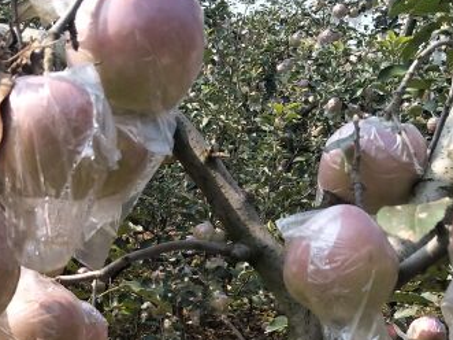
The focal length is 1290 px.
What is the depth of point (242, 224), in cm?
101.5
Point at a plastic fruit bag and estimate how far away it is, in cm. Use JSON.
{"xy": [349, 300], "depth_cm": 88.8}
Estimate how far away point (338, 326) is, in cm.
91.7
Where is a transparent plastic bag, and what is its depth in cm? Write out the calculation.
Location: (52, 162)
Opposite edges: (39, 272), (69, 69)
Size in pixels = √((69 − 39)² + (272 − 69)²) = 205 px
Physical size ≈ 11.5 cm
Depth = focal length × physical size ÷ size in pixels = 1290 × 11.5 ÷ 205 = 72.4 cm
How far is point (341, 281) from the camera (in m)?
0.879
